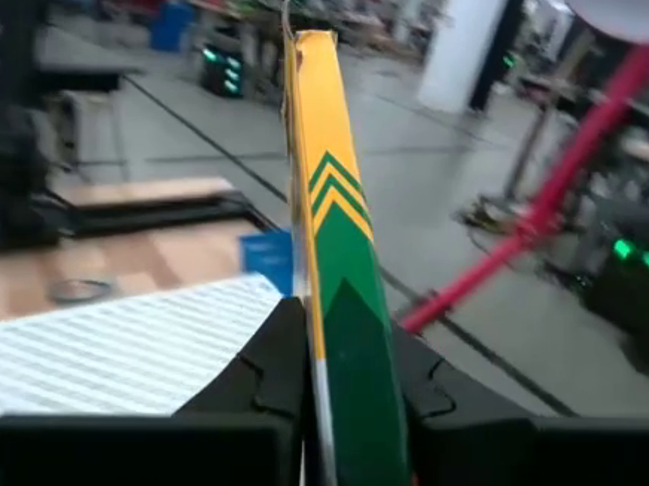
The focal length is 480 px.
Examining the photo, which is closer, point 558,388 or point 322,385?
point 322,385

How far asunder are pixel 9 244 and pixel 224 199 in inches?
14.31

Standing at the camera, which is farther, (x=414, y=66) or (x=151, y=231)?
(x=414, y=66)

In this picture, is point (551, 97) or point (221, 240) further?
point (551, 97)

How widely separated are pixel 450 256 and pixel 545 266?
68.4cm

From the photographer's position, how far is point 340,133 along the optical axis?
0.284 feet

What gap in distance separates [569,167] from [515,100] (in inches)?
277.30

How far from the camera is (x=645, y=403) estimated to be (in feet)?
7.364

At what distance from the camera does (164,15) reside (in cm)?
572.3

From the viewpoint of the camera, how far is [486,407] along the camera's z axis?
2.47 inches

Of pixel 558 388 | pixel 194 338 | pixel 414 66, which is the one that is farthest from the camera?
pixel 414 66

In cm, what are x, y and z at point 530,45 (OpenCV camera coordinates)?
(246.2, -238.5, 602.6)

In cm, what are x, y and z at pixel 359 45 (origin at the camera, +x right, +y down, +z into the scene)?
(45.2, -263.6, 647.3)

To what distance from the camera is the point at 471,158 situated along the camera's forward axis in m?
5.184

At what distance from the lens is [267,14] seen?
17.525 feet

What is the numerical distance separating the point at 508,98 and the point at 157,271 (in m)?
6.924

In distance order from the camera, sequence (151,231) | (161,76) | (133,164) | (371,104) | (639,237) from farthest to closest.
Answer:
(371,104), (161,76), (133,164), (639,237), (151,231)

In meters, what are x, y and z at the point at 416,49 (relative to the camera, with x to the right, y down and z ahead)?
(1.193, -2.558, 6.491)

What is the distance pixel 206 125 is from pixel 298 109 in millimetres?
4406

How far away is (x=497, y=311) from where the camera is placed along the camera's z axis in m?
2.636

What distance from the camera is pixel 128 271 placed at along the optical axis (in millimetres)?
642

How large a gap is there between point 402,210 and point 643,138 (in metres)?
1.485

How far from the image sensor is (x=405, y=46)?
6462 mm
